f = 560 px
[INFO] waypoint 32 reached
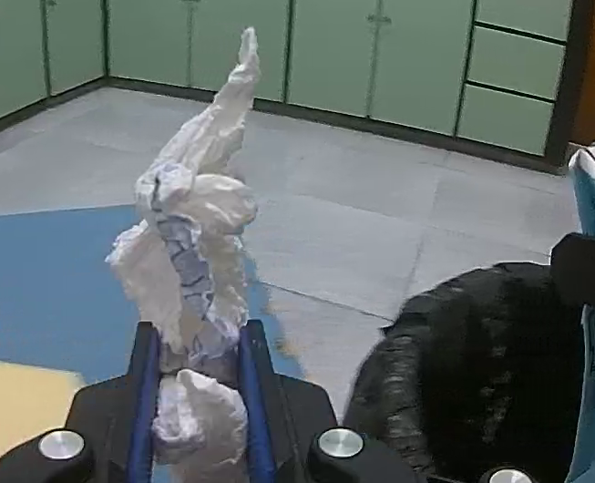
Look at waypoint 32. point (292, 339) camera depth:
1157 millimetres
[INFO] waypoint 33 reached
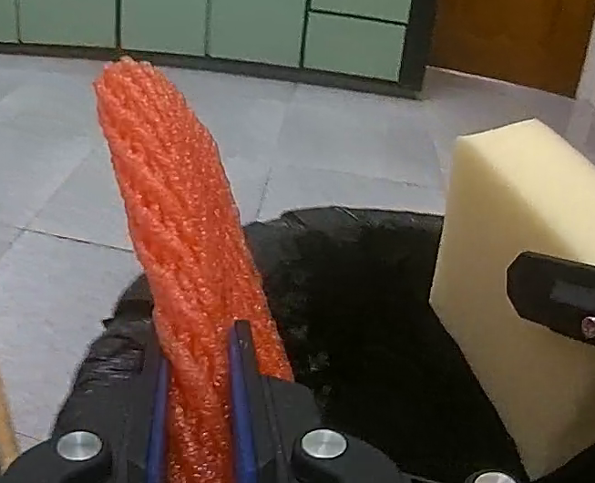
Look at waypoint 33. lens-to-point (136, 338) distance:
232 millimetres
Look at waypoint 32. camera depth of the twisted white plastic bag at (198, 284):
114 millimetres
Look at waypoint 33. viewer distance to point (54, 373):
843 millimetres
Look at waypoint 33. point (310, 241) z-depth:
321 millimetres
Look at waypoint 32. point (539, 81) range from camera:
1916 millimetres
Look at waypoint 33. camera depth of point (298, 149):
1608 millimetres
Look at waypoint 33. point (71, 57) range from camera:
2054 millimetres
